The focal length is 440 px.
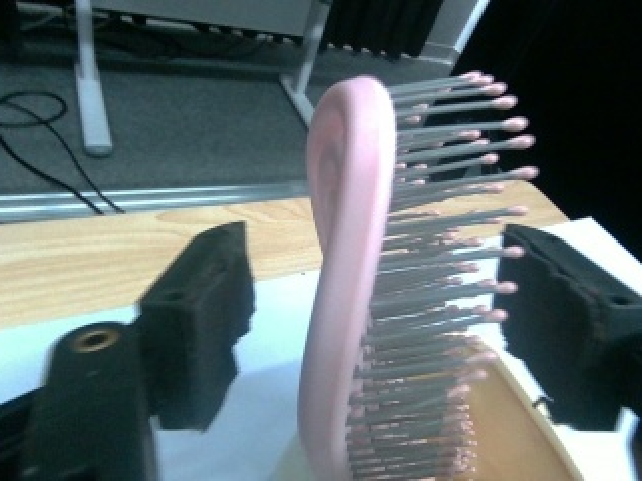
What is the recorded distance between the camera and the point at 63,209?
3.566 feet

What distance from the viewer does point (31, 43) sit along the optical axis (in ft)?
4.981

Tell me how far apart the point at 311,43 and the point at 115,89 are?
0.704 meters

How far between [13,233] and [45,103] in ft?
4.198

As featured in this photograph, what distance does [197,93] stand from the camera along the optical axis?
1605mm

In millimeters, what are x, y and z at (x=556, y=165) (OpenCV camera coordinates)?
(601, -192, 1088)

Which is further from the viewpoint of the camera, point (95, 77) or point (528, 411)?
point (95, 77)

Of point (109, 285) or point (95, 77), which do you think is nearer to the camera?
point (109, 285)

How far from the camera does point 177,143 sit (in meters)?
1.380

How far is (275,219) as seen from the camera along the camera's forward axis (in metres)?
0.384

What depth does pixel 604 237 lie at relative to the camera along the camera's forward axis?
1.620ft

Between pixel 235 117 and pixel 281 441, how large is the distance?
1471 millimetres

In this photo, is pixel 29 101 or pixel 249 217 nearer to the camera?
pixel 249 217

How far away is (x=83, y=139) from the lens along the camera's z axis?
1243mm

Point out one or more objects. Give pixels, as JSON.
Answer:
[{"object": "pink hairbrush", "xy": [350, 279]}]

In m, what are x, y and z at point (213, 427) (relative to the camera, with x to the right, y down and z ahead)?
(-0.057, 0.100, 0.232)

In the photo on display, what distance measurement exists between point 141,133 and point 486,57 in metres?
1.066

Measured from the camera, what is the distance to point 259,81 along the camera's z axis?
1.794 meters
